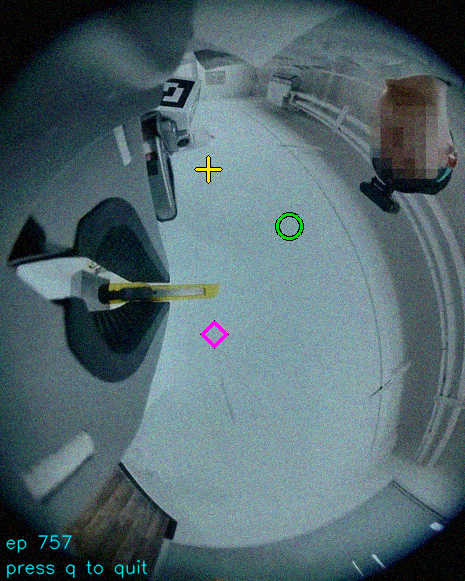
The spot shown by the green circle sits 32.0 inches from the camera.
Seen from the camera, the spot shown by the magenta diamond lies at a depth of 25.7 inches.
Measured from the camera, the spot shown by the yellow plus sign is 36.5 inches away.
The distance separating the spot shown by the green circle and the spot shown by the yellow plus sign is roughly 33.9 inches.
